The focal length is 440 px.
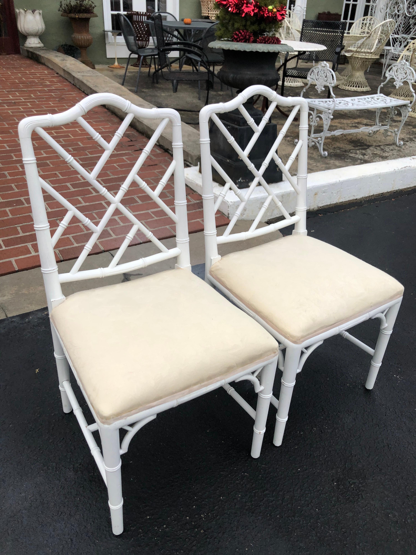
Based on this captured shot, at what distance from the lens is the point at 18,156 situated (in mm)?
3836

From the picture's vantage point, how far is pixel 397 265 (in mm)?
2748

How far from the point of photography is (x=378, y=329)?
2.20m

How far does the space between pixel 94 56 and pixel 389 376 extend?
8026mm

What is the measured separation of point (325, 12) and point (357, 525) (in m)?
10.4

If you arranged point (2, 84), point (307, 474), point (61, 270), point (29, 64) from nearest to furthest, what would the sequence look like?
1. point (307, 474)
2. point (61, 270)
3. point (2, 84)
4. point (29, 64)

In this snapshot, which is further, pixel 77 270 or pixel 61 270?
pixel 61 270

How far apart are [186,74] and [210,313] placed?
3982 mm

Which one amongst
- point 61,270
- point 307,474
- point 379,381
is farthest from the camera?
point 61,270

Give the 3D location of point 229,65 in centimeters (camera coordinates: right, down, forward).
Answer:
(16, -153, 315)

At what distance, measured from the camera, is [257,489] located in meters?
1.45

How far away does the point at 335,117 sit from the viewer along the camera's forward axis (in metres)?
5.23

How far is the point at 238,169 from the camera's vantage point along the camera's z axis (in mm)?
3061

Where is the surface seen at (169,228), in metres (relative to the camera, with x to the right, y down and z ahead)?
(-0.25, -0.33, 2.89)

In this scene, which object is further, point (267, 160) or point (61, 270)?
point (61, 270)

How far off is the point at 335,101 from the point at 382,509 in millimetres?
3683

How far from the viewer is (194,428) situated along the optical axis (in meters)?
1.66

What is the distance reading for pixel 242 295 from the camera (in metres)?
1.52

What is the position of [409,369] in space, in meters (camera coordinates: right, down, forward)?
(0.91, 0.41, 1.97)

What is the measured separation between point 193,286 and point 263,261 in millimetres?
309

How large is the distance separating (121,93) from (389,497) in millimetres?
4825

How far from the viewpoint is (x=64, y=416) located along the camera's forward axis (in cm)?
165

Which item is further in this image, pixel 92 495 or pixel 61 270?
pixel 61 270
